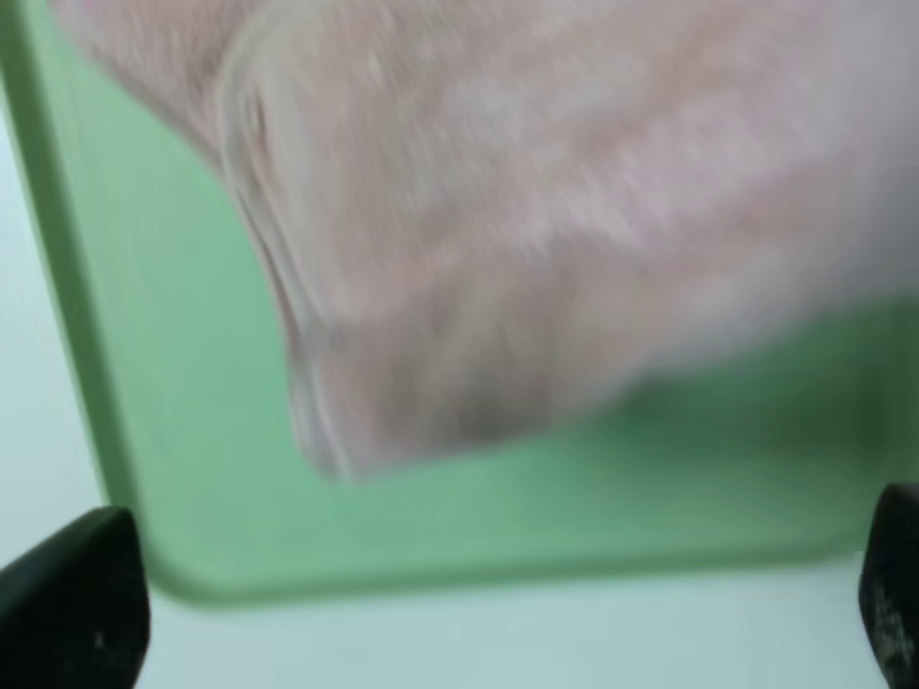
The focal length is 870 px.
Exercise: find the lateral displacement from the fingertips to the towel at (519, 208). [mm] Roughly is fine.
right by 13

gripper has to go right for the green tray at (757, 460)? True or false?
True

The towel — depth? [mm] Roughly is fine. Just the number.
264

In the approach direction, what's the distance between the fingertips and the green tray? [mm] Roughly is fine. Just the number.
142

